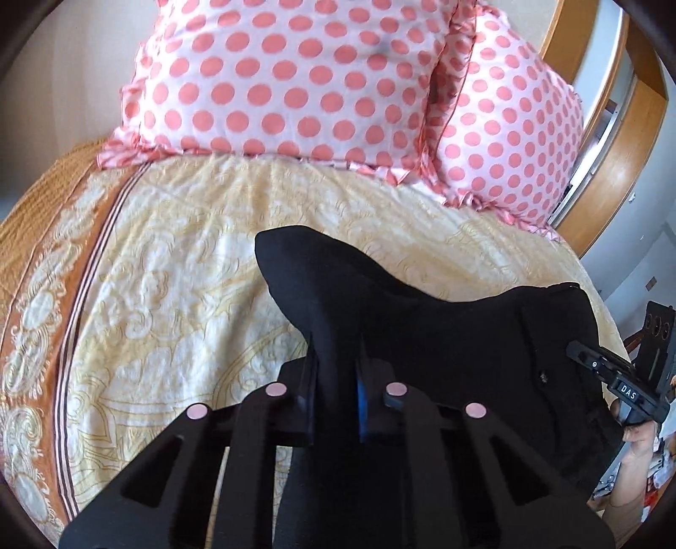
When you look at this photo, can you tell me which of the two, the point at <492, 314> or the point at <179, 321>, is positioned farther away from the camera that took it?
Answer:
the point at <492, 314>
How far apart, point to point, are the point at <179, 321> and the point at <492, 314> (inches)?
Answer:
roughly 9.9 in
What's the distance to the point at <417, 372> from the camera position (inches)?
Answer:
roughly 6.1 in
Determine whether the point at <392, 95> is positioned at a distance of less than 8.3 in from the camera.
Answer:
nope
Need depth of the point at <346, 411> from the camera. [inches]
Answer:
roughly 3.6 in
